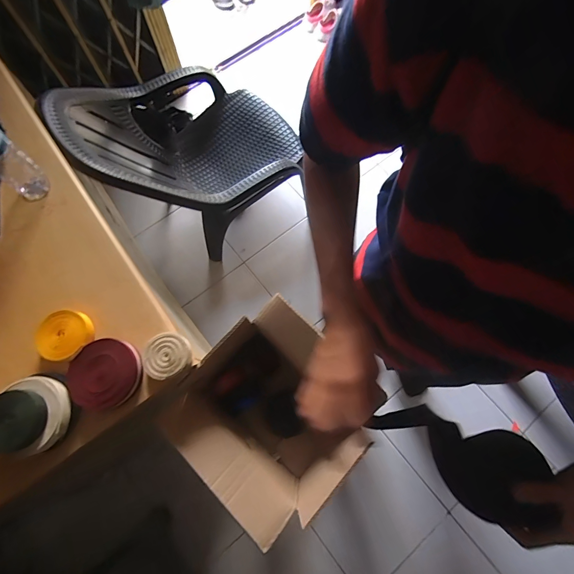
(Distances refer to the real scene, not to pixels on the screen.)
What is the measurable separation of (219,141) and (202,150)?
7.9 centimetres

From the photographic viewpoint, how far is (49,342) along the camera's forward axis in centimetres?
58.9

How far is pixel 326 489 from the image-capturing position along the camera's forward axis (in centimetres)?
60.1

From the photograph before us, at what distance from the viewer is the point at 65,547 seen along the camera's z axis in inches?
41.32

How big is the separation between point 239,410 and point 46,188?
2.051 ft

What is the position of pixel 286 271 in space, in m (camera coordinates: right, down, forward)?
(-0.003, -0.069, 1.504)

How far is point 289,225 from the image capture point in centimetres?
150.9

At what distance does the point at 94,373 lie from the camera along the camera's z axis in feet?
1.815

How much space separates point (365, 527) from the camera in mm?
1229

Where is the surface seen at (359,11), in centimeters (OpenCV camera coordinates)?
(4.3, -16.5, 20.2)

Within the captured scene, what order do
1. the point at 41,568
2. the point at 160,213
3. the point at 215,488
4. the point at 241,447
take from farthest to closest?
the point at 160,213
the point at 41,568
the point at 241,447
the point at 215,488

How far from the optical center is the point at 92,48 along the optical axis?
129.6cm

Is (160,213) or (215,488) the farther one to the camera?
(160,213)

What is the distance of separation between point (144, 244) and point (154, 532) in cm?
104.2

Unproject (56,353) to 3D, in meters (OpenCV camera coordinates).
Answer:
(-0.398, 0.115, 0.587)

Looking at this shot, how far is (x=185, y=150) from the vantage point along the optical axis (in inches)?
52.11

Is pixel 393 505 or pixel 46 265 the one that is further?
pixel 393 505

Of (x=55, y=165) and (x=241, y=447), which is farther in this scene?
(x=55, y=165)

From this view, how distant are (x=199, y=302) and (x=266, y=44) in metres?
1.553

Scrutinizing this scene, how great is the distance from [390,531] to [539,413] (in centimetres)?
70.2

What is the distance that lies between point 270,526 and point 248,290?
38.09 inches

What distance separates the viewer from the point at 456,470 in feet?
1.266

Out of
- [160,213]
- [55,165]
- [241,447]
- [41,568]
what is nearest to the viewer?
[241,447]
